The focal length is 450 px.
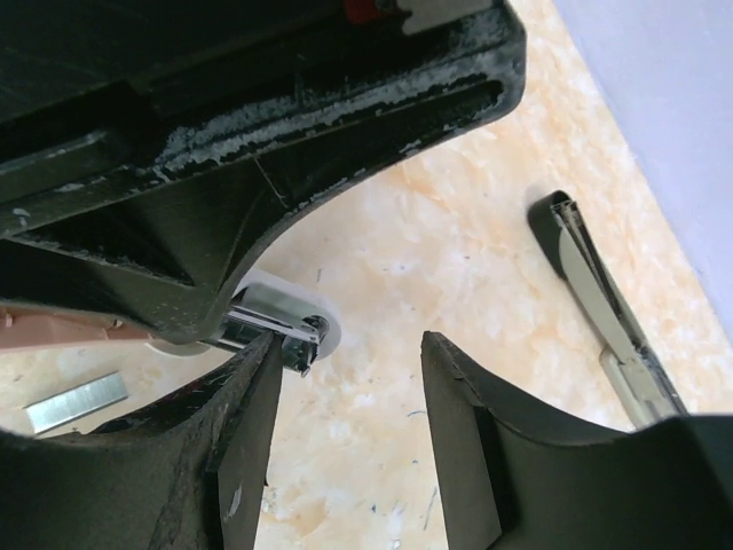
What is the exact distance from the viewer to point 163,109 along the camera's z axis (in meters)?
0.058

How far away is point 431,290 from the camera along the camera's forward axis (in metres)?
0.286

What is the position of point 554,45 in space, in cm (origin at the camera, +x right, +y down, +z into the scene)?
(16.5, -20.5, 38.9)

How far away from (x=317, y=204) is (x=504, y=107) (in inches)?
1.27

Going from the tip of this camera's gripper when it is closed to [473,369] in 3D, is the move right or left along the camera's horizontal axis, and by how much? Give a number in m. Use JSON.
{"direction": "right", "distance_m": 0.029}

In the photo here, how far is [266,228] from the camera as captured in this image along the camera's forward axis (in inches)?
3.23

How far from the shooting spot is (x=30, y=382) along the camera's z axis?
181 mm

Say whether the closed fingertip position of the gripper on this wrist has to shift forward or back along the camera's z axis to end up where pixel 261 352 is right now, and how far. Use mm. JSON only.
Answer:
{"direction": "back", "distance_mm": 30}

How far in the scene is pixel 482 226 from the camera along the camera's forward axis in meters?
0.316

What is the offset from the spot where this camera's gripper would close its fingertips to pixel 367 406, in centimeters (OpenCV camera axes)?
(0.4, 5.2, 10.4)

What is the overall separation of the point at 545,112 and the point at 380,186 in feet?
0.608

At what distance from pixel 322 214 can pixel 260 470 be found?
166 mm

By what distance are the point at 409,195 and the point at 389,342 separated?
0.310 feet

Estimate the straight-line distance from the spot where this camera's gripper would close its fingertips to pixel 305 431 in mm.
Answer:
107

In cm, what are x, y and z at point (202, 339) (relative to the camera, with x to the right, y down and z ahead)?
(-5.0, 1.9, 13.7)

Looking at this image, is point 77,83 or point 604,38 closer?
point 77,83

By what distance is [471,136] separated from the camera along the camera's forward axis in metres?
0.323

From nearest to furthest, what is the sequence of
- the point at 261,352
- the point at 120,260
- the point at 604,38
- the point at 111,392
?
the point at 120,260, the point at 261,352, the point at 111,392, the point at 604,38

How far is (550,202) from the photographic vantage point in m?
0.320

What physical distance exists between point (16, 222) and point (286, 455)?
0.633 feet

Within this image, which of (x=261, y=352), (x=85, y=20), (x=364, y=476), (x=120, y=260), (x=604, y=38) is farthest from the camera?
(x=604, y=38)

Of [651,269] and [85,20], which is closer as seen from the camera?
[85,20]

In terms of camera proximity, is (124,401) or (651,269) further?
(651,269)

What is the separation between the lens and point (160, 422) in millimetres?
75

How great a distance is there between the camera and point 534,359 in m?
0.324

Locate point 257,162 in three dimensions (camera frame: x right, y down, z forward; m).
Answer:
(-0.017, -0.018, 0.070)

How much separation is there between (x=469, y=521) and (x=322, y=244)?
183 millimetres
